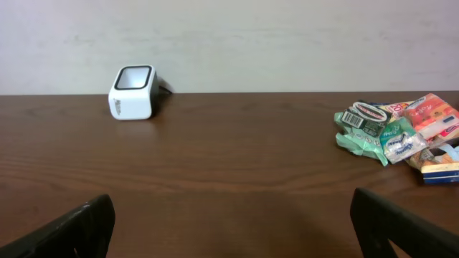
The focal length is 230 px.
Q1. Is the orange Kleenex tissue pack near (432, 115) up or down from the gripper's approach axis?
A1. down

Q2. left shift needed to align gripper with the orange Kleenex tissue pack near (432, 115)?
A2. Nope

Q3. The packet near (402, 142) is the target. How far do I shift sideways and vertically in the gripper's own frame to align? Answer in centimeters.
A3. right: 26.6, down: 9.5

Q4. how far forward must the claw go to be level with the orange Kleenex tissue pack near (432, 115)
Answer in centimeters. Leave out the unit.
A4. 26.0

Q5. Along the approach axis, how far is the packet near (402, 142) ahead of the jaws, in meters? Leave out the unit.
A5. 0.241

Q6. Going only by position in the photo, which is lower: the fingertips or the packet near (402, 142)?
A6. The fingertips

